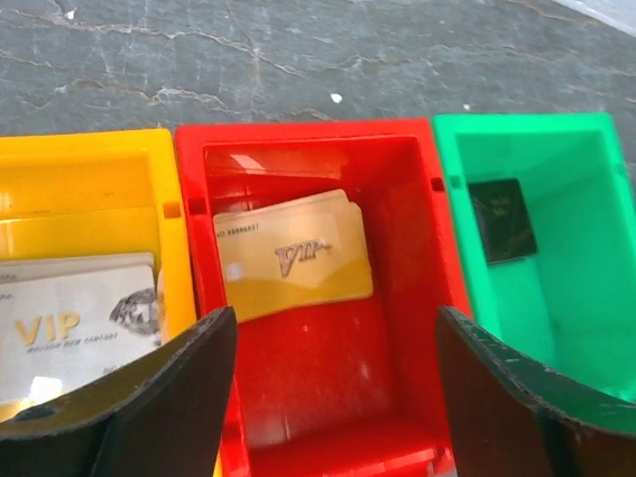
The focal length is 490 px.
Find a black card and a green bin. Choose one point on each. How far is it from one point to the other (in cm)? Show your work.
Black card: at (500, 219), depth ≈ 31.7 cm
Green bin: at (577, 281), depth ≈ 30.4 cm
Gap across the image ≈ 5.9 cm
Depth gap = 31.7 - 30.4 = 1.3 cm
Straight-line distance = √(gap across the image² + depth gap²) = √(5.9² + 1.3²) = 6.0 cm
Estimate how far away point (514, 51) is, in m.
0.369
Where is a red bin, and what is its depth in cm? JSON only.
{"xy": [341, 439], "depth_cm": 26.2}
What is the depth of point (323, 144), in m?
0.221
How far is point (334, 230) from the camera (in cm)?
28.2
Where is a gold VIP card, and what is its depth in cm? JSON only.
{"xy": [294, 259], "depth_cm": 27.1}
